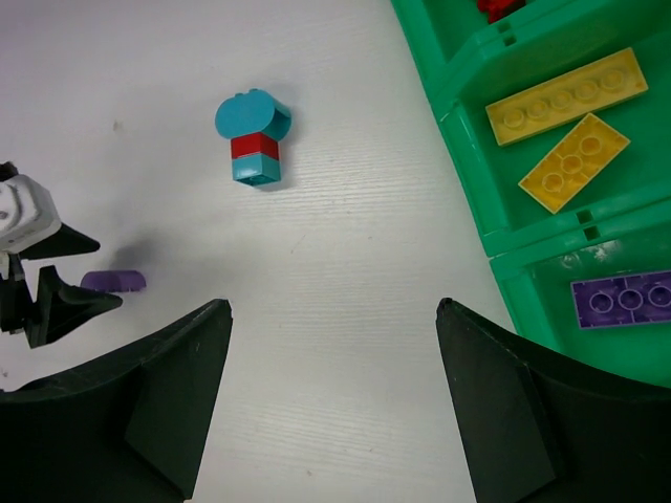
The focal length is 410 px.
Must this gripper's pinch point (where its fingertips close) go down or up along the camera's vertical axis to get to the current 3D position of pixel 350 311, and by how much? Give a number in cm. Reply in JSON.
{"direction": "down", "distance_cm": 3.2}

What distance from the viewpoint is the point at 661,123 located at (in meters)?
0.27

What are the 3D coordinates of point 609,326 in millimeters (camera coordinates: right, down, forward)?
(174, 48, 257)

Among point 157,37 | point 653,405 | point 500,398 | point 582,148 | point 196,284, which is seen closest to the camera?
point 653,405

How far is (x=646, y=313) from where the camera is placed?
0.25 metres

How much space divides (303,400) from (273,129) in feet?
0.79

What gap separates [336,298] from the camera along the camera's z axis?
1.168ft

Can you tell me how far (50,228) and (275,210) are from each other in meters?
0.18

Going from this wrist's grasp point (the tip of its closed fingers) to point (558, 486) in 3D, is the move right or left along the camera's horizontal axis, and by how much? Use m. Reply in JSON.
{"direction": "right", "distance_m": 0.039}

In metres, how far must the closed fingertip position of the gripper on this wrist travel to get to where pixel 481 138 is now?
0.19

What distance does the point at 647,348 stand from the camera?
267 mm

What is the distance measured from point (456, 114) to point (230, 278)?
0.817 feet

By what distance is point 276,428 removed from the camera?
0.37 meters

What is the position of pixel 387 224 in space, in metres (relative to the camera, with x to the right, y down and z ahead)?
(0.046, -0.021, 0.342)

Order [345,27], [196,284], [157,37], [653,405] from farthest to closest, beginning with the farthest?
[157,37]
[196,284]
[345,27]
[653,405]

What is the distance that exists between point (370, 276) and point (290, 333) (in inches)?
3.59

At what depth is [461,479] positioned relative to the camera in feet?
1.01

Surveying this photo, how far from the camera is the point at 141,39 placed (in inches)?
18.22

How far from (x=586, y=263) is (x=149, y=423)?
291 mm

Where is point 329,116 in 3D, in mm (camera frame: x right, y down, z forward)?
(-2, -118, 367)

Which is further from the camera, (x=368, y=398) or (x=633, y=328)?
(x=368, y=398)

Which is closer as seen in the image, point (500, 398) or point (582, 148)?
point (500, 398)

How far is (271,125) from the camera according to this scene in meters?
0.36

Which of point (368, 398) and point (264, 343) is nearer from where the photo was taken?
point (368, 398)

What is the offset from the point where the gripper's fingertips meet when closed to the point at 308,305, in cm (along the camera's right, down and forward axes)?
(-2.0, 2.8, 21.7)

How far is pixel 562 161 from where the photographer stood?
27.2 centimetres

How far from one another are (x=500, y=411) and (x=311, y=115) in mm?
329
